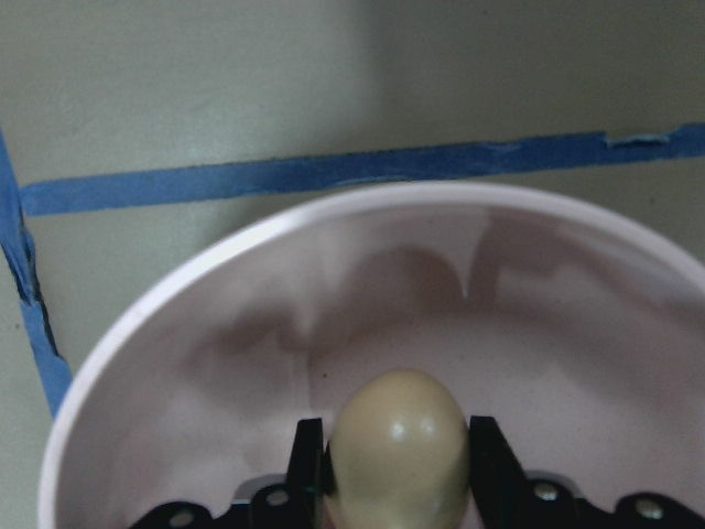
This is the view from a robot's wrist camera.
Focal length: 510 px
(1) How far from the spot at pixel x=89, y=481 is the egg located at x=398, y=440? Measure in centimeters.
Solution: 7.3 centimetres.
(2) Report the point-to-point distance between the spot at pixel x=633, y=423 and the spot at pixel x=532, y=213. Measure in centimeters.
Solution: 8.7 centimetres.
(3) distance camera the spot at pixel x=633, y=423
Measure in centimeters.
Solution: 17.3 centimetres.
(4) Report the depth value at the egg located at x=398, y=440. Measure in centimeters.
Solution: 13.6 centimetres.
(5) How much distance separates the camera from the spot at pixel x=369, y=408? Measure in centimeters.
Solution: 14.1 centimetres.
(6) For this image, determine the depth of the spot at pixel x=89, y=481. Measure in centimeters.
Solution: 10.4 centimetres.
(7) So how far away from us is the spot at pixel x=532, y=213 in this picture? Measure in centimeters.
Solution: 14.5 centimetres.
